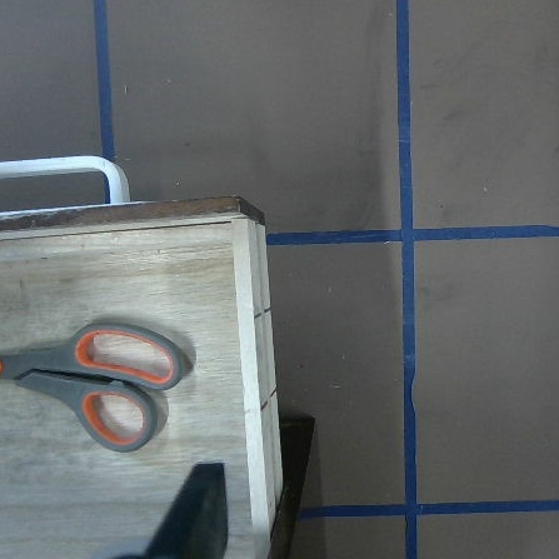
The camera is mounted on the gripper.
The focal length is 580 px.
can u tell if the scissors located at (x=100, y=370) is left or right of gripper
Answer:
Left, that's it.
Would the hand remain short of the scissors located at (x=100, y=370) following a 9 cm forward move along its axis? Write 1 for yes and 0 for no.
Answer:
1
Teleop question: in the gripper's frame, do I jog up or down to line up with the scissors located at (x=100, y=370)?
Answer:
The gripper should go down.
